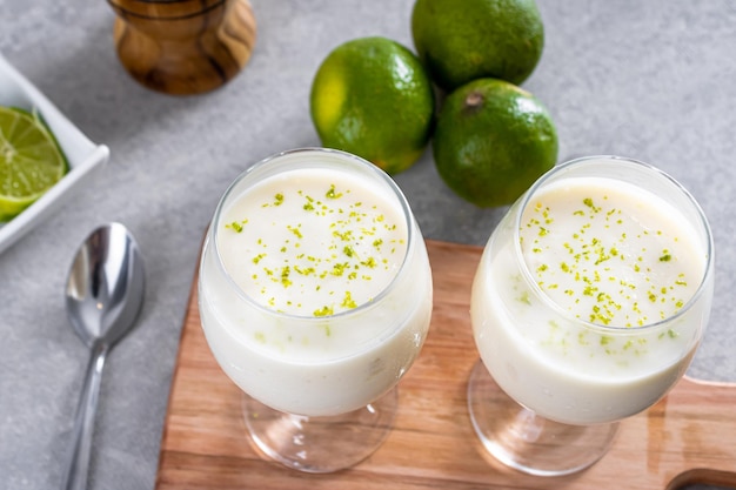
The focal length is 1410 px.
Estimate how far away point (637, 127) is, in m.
0.652
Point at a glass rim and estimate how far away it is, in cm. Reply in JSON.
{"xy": [345, 156], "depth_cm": 50.1}
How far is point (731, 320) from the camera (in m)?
0.598
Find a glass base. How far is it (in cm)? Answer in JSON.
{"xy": [320, 434], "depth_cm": 56.7}
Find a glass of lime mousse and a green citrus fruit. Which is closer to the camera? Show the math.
Glass of lime mousse: at (316, 303), depth ≈ 47.7 cm
Green citrus fruit: at (374, 102), depth ≈ 58.9 cm
Depths: 47.7 < 58.9
Answer: glass of lime mousse
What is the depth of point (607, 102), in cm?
66.1
